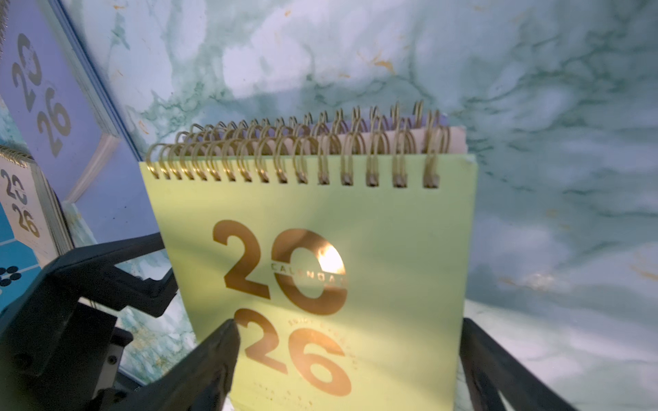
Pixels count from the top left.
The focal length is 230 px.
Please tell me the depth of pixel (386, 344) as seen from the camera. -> From the look of it, pixel (386, 344) is 3 inches from the camera.
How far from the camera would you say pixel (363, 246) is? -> The depth at pixel (363, 246) is 3 inches.
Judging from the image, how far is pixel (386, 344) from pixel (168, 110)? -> distance from pixel (386, 344) to pixel (168, 110) is roughly 7 inches
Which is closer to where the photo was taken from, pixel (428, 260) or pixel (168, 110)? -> In the comparison between pixel (428, 260) and pixel (168, 110), the closer to the camera is pixel (428, 260).
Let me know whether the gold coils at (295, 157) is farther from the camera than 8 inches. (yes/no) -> no
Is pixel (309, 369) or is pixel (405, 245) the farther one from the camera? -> Of pixel (309, 369) and pixel (405, 245), the more distant from the viewpoint is pixel (309, 369).
